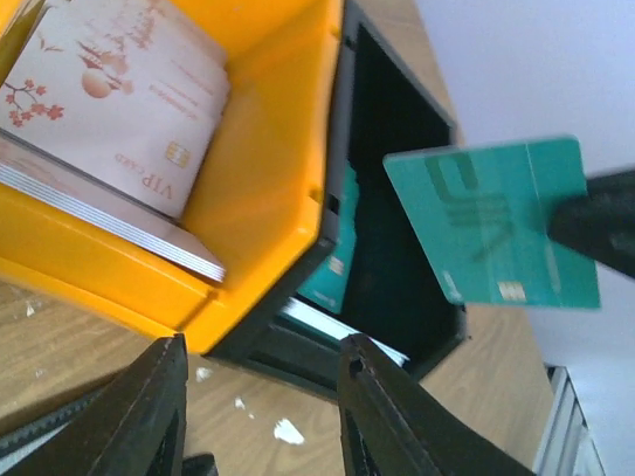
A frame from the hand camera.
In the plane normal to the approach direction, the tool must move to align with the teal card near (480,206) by 73 mm right and 4 mm up.
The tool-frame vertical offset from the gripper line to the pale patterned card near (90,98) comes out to 29 mm up.
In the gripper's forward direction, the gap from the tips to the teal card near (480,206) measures 66 mm.
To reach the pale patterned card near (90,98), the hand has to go left.
